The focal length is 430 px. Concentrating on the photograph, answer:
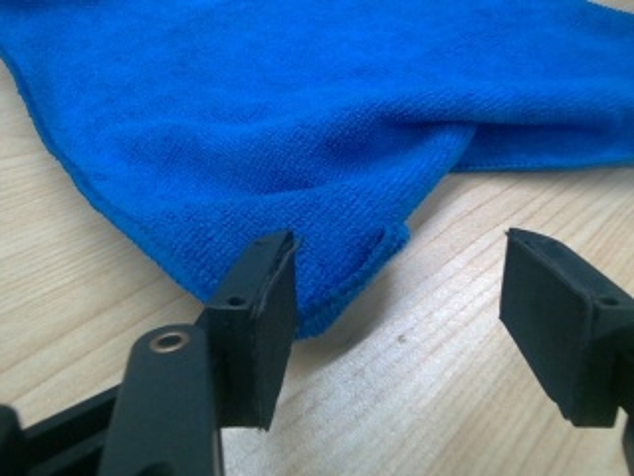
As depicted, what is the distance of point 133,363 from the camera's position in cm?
6.3

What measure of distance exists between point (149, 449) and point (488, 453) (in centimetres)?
9.8

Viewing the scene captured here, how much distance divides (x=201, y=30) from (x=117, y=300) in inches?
6.34

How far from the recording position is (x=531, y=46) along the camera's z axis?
22.6 centimetres

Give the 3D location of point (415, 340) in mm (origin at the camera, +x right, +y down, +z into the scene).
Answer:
(31, 32, 133)

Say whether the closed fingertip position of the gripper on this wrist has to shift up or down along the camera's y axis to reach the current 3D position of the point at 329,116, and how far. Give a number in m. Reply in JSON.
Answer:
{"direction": "up", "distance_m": 0.051}

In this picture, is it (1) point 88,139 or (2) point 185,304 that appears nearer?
(2) point 185,304

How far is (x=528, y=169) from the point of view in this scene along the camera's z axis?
0.17 m

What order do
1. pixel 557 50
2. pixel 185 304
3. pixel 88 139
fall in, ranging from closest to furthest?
pixel 185 304, pixel 88 139, pixel 557 50

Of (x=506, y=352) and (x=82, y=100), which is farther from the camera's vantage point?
(x=82, y=100)

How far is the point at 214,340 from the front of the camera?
70mm

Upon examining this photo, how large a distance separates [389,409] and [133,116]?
0.16m

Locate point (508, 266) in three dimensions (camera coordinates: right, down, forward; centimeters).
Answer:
(4.4, 0.7, 9.5)

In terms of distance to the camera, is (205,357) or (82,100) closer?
(205,357)

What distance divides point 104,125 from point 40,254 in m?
0.06

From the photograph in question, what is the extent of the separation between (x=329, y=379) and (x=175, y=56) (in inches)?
7.08

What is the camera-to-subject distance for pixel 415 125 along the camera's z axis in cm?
15.8

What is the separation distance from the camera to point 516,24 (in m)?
0.24

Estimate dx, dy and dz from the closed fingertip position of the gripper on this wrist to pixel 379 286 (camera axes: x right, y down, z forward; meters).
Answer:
(0.002, 0.009, 0.033)

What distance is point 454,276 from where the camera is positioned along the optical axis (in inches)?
5.75

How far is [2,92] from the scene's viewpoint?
0.691ft

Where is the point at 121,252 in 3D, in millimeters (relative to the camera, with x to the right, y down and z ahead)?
(-68, 5, 156)

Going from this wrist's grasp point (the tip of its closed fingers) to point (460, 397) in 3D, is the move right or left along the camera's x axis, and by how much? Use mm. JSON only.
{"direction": "right", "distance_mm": 22}

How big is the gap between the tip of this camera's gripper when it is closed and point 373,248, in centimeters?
1.4

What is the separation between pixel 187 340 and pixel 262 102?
0.497 ft

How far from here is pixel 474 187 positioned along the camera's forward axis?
0.558 feet

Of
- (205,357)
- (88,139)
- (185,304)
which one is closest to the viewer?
(205,357)
